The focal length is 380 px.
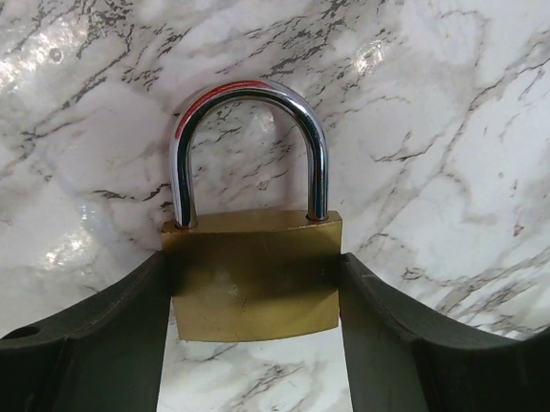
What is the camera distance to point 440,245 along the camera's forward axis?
0.197m

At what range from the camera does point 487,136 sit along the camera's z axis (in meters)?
0.175

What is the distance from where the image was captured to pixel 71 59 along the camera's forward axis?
11.4cm

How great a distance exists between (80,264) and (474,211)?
187 millimetres

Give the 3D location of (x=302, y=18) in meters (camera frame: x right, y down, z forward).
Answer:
(0.010, -0.064, 0.129)

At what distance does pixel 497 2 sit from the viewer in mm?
149

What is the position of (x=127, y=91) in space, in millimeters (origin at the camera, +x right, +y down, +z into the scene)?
(-48, -37, 122)

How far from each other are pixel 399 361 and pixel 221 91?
0.095 metres

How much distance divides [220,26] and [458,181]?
131 millimetres

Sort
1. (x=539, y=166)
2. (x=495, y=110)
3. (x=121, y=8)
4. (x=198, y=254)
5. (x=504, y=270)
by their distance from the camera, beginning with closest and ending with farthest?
1. (x=121, y=8)
2. (x=198, y=254)
3. (x=495, y=110)
4. (x=539, y=166)
5. (x=504, y=270)

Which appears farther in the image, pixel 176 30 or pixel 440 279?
pixel 440 279

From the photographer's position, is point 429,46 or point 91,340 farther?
point 429,46

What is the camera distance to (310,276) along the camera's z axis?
0.468 feet

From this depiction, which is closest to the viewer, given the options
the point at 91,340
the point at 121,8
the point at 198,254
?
the point at 91,340

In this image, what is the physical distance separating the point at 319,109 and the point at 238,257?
0.211 feet

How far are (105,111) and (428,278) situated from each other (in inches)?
6.96

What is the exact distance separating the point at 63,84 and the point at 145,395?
97mm

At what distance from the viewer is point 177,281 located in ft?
0.451

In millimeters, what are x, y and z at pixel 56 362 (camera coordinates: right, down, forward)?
(-37, 27, 63)

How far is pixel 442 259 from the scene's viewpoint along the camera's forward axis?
0.662ft

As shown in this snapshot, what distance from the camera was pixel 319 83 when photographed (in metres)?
0.141

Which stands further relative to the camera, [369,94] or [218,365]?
[218,365]

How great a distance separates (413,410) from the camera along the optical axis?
0.066 meters
